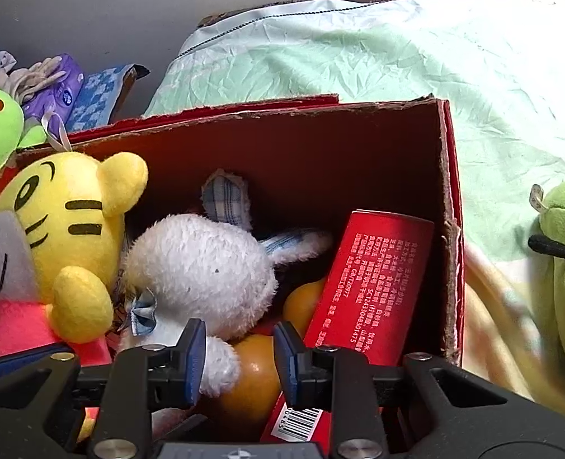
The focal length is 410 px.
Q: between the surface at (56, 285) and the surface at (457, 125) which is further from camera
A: surface at (457, 125)
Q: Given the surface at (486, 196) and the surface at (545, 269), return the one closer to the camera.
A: surface at (545, 269)
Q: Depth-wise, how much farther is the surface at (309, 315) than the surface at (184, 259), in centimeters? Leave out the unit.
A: 4.3
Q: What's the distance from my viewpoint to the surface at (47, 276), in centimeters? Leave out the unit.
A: 18.5
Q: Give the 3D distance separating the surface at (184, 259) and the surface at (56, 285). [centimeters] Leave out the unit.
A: 6.5
